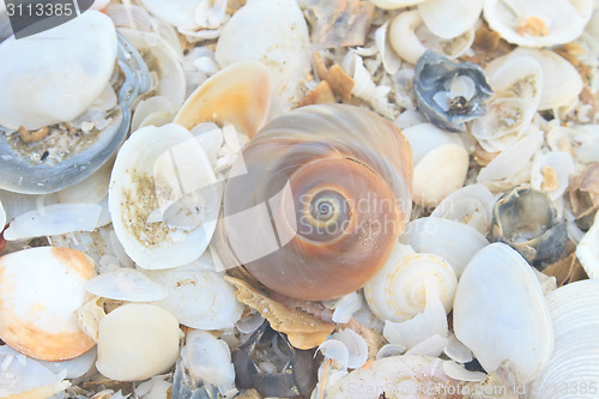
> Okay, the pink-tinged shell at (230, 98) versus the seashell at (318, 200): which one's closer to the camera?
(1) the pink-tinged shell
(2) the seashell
2
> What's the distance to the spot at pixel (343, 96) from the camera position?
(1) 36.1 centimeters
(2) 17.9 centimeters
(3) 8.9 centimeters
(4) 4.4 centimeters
2
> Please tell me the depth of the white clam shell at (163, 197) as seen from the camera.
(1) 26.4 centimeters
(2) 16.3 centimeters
2
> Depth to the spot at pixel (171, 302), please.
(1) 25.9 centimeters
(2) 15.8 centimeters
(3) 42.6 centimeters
2
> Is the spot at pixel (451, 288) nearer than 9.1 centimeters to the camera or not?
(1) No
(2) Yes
1
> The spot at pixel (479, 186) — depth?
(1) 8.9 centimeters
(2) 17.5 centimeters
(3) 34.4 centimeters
2
